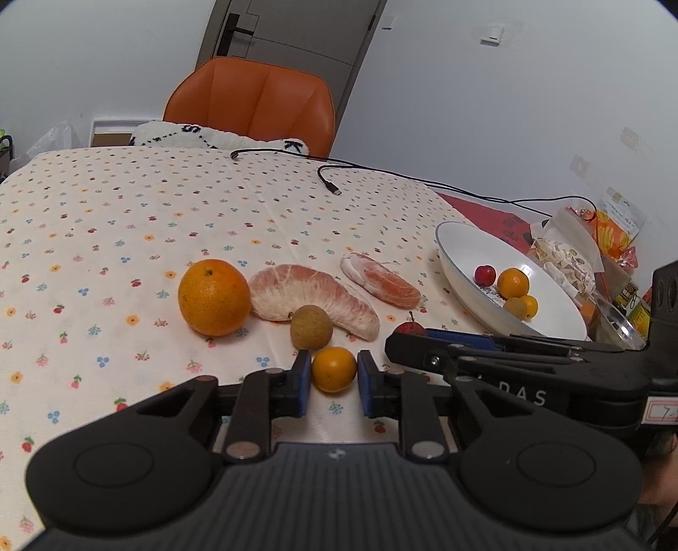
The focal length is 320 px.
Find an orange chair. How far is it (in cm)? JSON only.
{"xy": [250, 106], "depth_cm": 76.6}
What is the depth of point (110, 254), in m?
0.182
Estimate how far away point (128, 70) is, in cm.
97.4
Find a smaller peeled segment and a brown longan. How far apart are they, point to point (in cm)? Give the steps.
Smaller peeled segment: pixel (380, 285), depth: about 24.0 cm
Brown longan: pixel (310, 326), depth: about 17.2 cm
Offset in the image plane: about 5.2 cm
Depth offset = 24.0 - 17.2 = 6.8 cm
Total distance = sqrt(offset in the image plane^2 + depth offset^2) = sqrt(5.2^2 + 6.8^2) = 8.6 cm
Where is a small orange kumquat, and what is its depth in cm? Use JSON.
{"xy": [334, 369], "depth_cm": 15.1}
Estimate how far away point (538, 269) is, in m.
0.356
